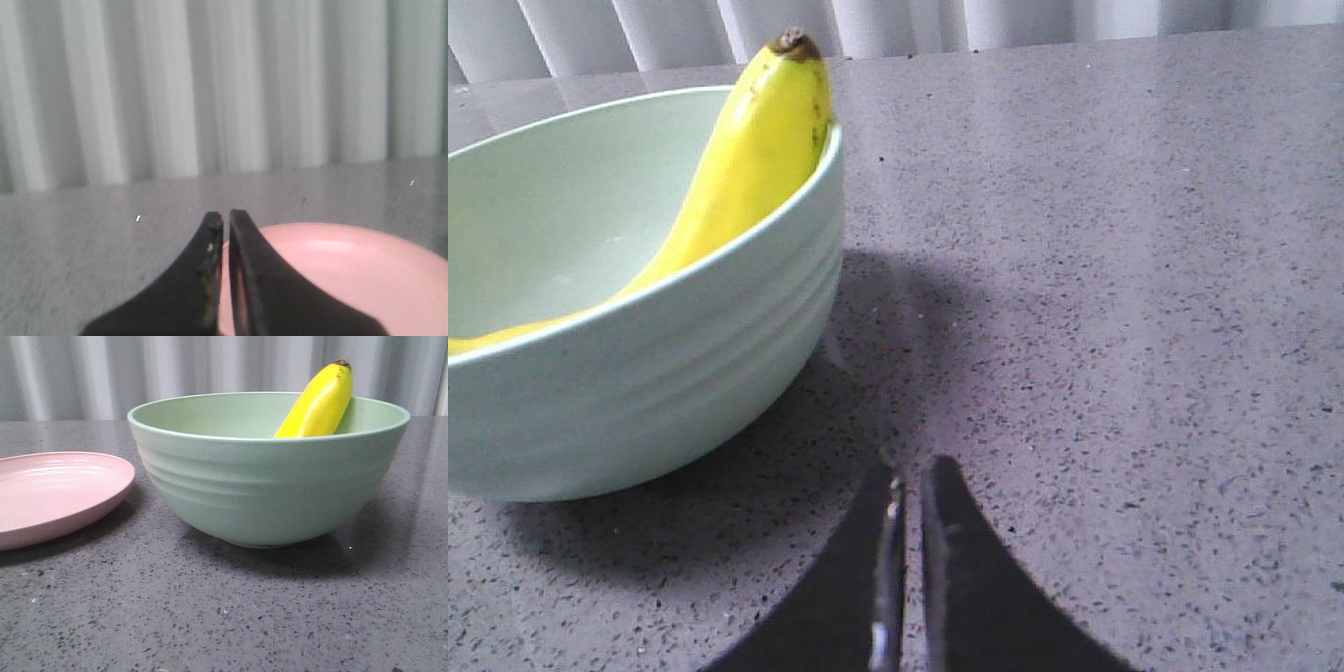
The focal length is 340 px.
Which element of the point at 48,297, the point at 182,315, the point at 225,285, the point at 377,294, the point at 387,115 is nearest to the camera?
the point at 182,315

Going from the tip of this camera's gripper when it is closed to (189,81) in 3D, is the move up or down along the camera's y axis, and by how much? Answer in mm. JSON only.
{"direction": "up", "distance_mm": 177}

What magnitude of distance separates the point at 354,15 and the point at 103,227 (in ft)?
1.960

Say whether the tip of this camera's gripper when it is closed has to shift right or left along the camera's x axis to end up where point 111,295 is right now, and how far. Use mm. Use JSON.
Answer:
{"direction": "left", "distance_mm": 107}

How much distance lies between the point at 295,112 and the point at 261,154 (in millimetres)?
114

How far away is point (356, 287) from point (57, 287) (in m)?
0.287

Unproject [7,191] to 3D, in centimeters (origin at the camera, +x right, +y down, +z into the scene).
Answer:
(-42.2, 7.2, 68.0)

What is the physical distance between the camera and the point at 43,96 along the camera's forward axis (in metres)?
0.657

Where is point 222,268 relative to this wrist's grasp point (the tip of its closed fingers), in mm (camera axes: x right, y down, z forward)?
(0, -2, -23)

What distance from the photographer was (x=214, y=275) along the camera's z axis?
7.4 cm

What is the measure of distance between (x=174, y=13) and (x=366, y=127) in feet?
1.515

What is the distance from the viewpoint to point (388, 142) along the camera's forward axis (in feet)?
2.500

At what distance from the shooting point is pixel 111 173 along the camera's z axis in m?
0.704

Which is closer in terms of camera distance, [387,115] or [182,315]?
[182,315]

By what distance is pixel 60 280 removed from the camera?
0.362 metres

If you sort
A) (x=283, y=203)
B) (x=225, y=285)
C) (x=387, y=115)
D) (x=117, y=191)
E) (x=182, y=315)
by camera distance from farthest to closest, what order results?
(x=387, y=115) → (x=117, y=191) → (x=283, y=203) → (x=225, y=285) → (x=182, y=315)

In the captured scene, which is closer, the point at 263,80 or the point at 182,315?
the point at 182,315

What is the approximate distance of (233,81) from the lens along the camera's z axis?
69.8 cm

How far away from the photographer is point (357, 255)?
1.118 ft

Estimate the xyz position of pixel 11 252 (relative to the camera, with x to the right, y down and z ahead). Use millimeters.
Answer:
(-264, 122, 432)

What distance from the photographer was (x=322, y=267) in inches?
13.56

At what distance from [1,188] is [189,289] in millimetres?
745

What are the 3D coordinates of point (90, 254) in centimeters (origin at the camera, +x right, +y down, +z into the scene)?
(-15.9, 12.1, 41.5)

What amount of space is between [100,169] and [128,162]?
0.055 meters

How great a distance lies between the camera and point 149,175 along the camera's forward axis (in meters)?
0.720

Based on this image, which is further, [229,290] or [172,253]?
[172,253]

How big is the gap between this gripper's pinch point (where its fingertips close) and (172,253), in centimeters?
30.9
